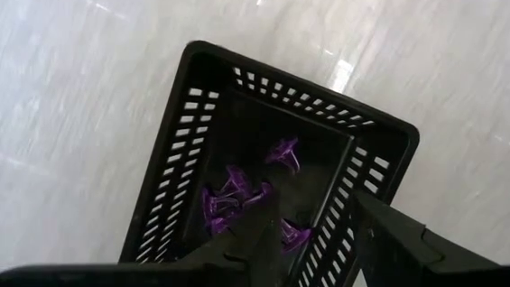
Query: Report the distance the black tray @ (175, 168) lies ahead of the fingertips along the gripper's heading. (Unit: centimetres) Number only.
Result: 4.3
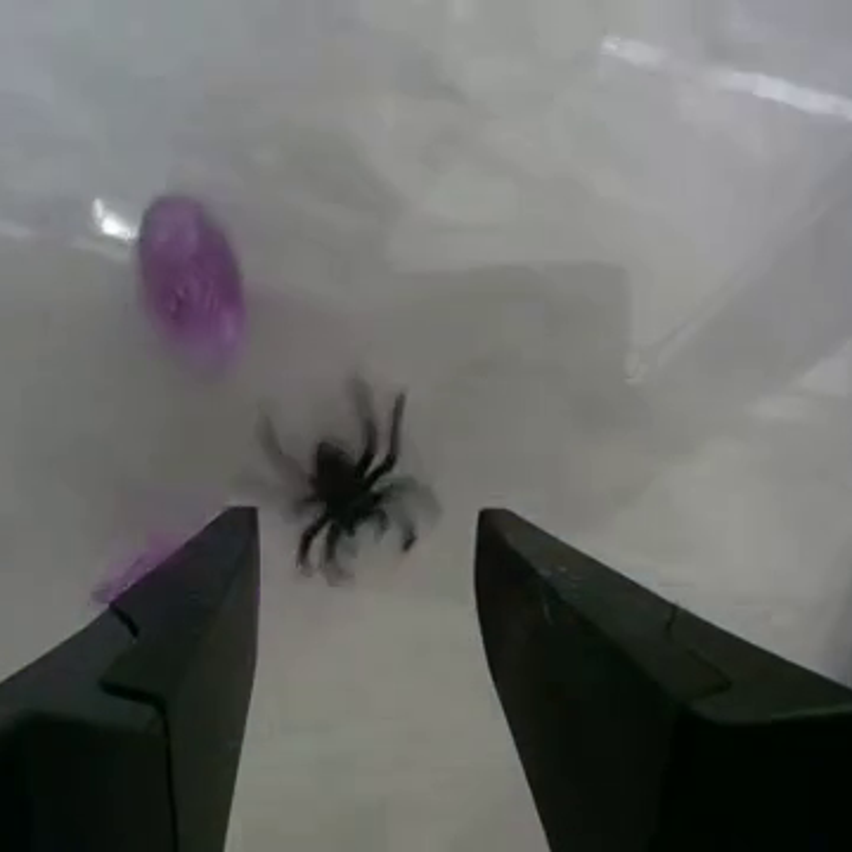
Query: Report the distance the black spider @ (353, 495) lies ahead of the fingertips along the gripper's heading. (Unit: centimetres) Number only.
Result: 2.8
